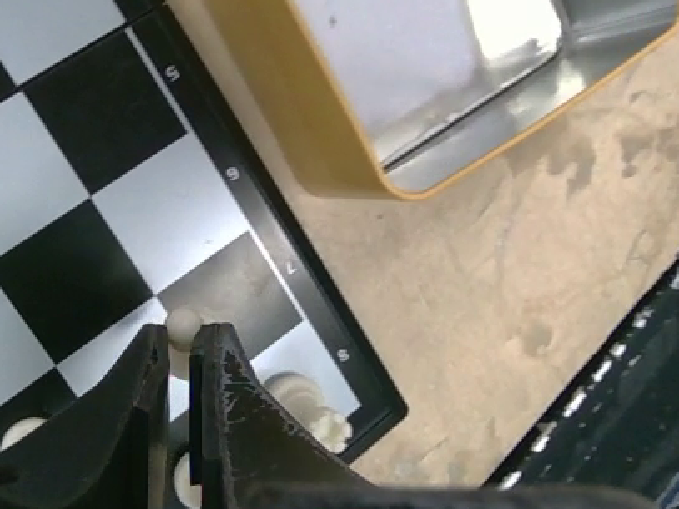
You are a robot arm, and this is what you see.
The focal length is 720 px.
[request] Which has the lower depth value, the spot at pixel (619, 219) or the spot at pixel (97, 291)? Answer in a sentence.
[reply] The spot at pixel (97, 291) is the nearer one.
[request] In this picture, how far from the camera is the spot at pixel (402, 359)? Answer in a sentence.
[reply] That's 24 cm.
[request] Could you estimate how far the spot at pixel (145, 247) is from the camera? Tell me briefly.
[reply] 19 cm from the camera.
